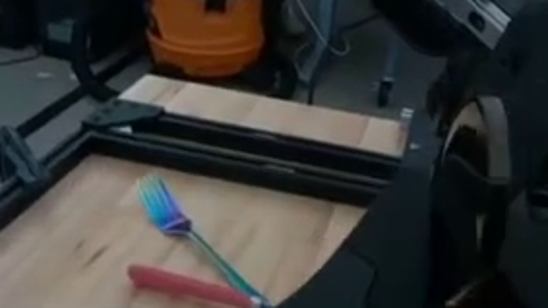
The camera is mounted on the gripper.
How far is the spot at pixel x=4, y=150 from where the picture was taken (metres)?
The distance from the camera to the spot at pixel x=4, y=150 is 0.597 metres.
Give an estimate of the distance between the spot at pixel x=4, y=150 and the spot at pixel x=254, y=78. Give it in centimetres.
Straight-line distance, the spot at pixel x=4, y=150 to the spot at pixel x=254, y=78: 208.7 centimetres.
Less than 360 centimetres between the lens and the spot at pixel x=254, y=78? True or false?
true
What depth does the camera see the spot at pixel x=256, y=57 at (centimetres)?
The estimated depth of the spot at pixel x=256, y=57 from the camera is 262.5 centimetres.
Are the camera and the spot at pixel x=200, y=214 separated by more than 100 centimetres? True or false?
false
